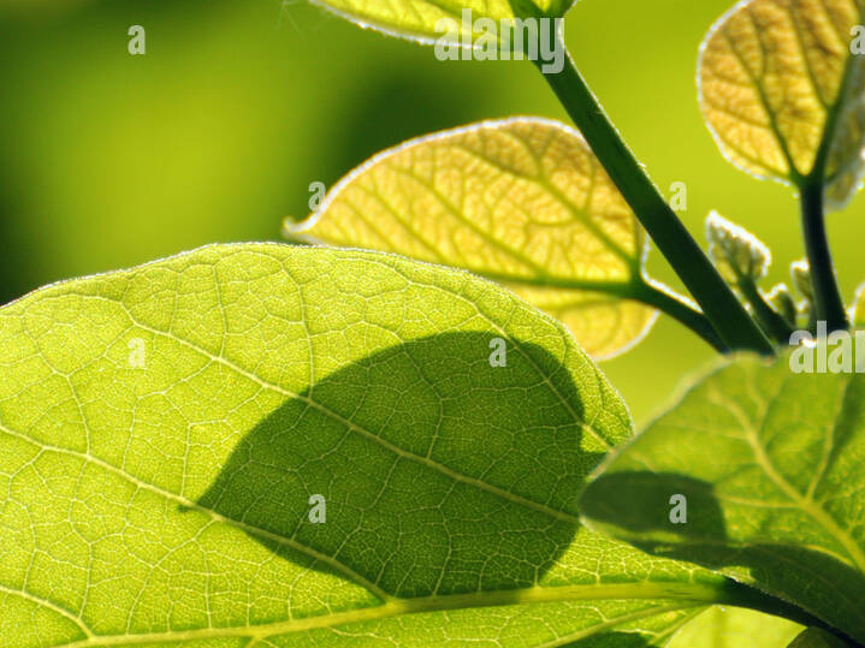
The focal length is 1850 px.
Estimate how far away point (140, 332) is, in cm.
18.2
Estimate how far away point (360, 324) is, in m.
0.182
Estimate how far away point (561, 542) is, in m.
0.180
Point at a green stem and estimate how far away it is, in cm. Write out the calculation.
Pixel: (657, 213)
Opposite edges: (539, 66), (753, 350)
Size in the image = √((753 − 539)² + (350 − 66)²) = 356 px
Physical size ≈ 3.7 cm
Depth = focal length × physical size / size in the image = 1850 × 3.7 / 356 = 19.2 cm
